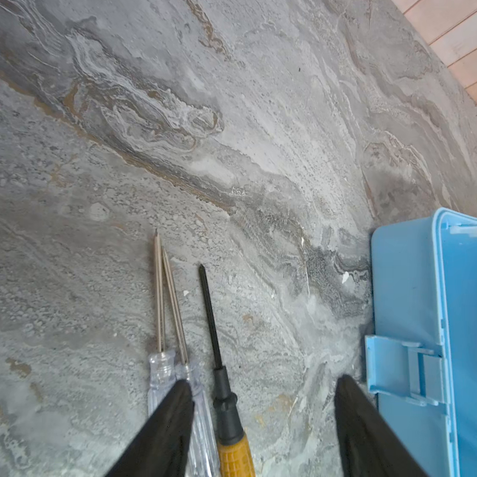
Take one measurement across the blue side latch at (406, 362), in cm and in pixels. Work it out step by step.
Actual size ≈ 4.7 cm
Edges: (400, 398), (410, 342)
Size in pixels = √((410 - 400)² + (398 - 342)²) = 57 px
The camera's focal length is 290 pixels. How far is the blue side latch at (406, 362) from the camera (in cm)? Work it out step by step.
Distance from the camera = focal length · actual size / size in pixels = 290 · 4.7 / 57 = 23.9 cm
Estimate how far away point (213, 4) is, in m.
0.231
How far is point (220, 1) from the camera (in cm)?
23.5
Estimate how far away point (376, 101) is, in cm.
34.7
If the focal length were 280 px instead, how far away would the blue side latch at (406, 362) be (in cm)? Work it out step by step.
Distance from the camera = focal length · actual size / size in pixels = 280 · 4.7 / 57 = 23.1 cm
